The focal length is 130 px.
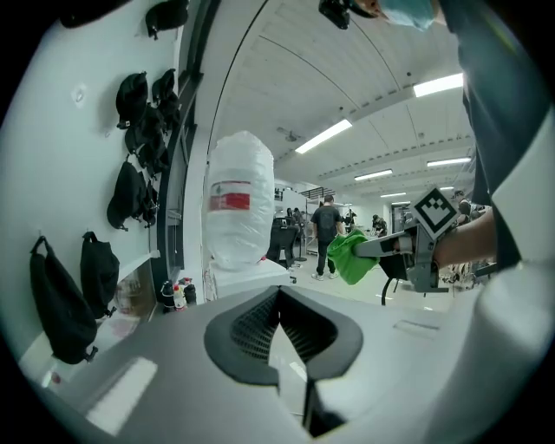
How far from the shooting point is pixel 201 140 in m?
1.69

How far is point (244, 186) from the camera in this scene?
1.397 ft

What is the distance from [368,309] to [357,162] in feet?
13.90

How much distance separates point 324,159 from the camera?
324.6 cm

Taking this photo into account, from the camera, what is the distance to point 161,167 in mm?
660

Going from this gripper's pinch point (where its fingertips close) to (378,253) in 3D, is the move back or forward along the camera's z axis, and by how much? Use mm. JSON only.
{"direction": "forward", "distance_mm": 79}

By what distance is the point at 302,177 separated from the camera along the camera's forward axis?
4425 millimetres

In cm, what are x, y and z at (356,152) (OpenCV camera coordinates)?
(196.7, -171.0, 270.0)

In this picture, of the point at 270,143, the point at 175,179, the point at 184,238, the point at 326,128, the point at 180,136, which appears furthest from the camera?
the point at 270,143

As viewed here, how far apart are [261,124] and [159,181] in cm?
213.4

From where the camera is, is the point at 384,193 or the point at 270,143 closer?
the point at 270,143

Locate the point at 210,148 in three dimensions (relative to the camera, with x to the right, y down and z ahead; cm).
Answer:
(-147.2, -161.8, 249.7)

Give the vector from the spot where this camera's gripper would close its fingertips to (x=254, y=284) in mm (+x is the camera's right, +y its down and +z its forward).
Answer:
(-82, 158, 298)

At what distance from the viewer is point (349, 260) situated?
23.2 cm

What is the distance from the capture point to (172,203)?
3.693 ft

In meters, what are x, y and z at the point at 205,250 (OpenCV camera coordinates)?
(-1.013, 0.405, 1.693)

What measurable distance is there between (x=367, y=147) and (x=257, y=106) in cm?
253.2

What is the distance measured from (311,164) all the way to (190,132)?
307.0cm

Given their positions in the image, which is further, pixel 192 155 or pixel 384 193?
pixel 384 193

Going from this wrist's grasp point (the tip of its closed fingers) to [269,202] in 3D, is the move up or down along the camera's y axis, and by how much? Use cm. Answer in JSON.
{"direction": "up", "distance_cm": 12.4}

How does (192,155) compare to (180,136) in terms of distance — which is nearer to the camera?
(180,136)

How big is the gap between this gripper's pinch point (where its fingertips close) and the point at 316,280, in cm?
247.2

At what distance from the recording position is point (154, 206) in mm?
646

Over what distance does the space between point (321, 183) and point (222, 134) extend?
355.7 centimetres

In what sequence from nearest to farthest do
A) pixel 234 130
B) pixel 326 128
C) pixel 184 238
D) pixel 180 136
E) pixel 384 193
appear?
pixel 180 136, pixel 184 238, pixel 326 128, pixel 234 130, pixel 384 193

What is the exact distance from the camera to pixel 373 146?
2.36m

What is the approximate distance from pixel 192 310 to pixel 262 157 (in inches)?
20.15
